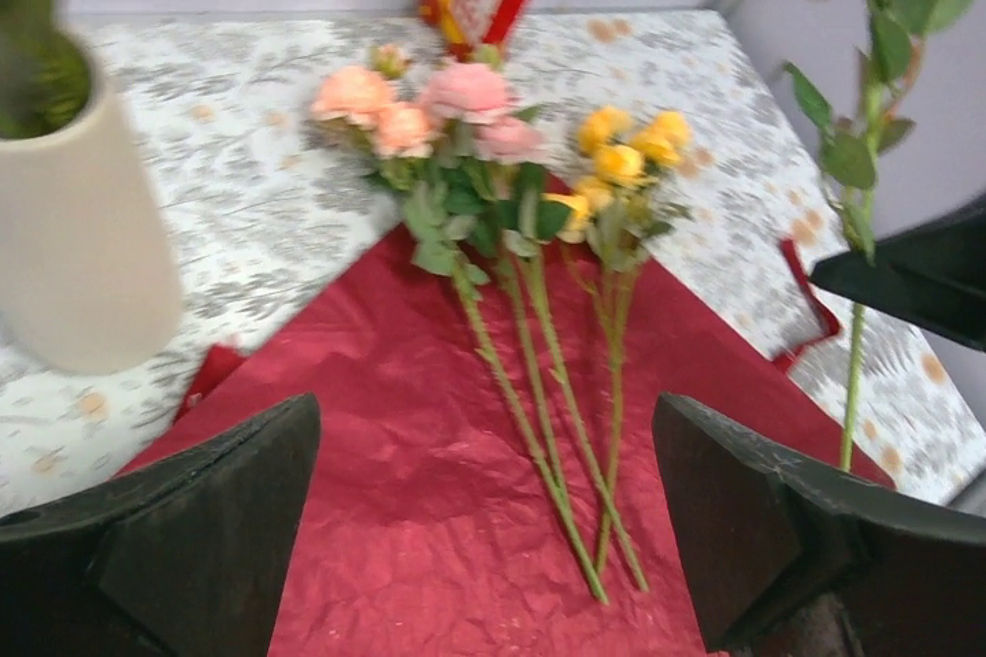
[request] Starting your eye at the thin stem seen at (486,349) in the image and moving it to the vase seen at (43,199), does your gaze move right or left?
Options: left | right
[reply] left
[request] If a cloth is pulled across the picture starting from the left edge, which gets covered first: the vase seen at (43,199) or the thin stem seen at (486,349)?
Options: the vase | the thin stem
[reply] the vase
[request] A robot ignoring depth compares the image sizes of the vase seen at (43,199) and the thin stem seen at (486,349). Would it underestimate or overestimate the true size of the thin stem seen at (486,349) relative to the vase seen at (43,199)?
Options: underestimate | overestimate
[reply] underestimate
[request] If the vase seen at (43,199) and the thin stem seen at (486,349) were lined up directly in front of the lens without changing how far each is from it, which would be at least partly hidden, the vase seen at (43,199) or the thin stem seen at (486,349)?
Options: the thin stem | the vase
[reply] the thin stem
